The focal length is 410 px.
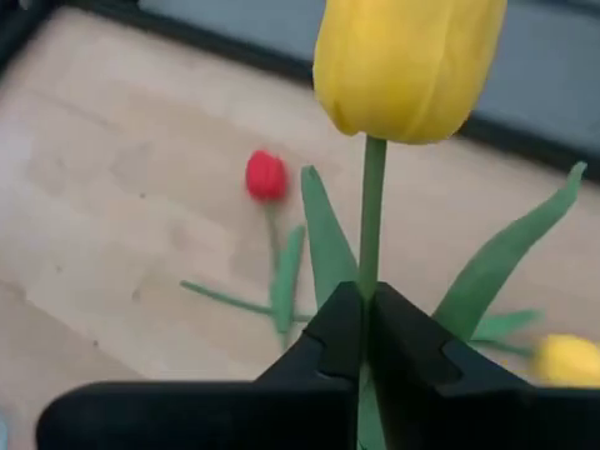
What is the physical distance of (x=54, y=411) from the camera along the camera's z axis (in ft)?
0.12

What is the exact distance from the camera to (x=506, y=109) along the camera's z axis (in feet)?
1.16

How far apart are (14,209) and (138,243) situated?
0.15 meters

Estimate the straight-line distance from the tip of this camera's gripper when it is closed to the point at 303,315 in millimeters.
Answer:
224

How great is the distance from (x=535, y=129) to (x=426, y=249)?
5.46 inches

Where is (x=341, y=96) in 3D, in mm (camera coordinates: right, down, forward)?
(9, -27, 86)

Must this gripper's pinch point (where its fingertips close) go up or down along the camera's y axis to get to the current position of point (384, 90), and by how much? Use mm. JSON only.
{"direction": "up", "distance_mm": 46}

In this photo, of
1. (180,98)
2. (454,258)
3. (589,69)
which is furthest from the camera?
(180,98)

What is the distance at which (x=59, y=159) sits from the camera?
43.5cm

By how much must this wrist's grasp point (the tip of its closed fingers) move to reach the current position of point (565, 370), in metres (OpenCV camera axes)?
(0.155, 0.076, 0.141)

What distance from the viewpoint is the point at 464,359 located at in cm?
6.3

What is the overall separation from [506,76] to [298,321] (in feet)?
0.97

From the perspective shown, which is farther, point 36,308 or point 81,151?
point 81,151

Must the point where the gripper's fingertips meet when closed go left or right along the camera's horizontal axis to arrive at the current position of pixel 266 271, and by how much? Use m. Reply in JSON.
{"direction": "left", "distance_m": 0.046}

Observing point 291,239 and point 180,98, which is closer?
point 291,239

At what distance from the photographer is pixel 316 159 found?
37.1 centimetres

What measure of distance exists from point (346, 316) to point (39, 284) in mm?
399

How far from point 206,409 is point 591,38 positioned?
47.5 centimetres

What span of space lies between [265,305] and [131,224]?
0.15 meters

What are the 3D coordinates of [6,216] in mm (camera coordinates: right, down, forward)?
(-293, -8, 424)

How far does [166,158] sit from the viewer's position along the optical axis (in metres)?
0.41

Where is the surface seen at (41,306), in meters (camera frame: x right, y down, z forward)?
(-0.233, 0.074, 0.380)

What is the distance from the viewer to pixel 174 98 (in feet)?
1.41

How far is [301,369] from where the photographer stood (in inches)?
2.37

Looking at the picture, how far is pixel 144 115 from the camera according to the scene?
0.43m

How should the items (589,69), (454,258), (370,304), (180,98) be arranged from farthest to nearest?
(180,98)
(589,69)
(454,258)
(370,304)

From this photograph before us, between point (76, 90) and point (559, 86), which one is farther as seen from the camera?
point (76, 90)
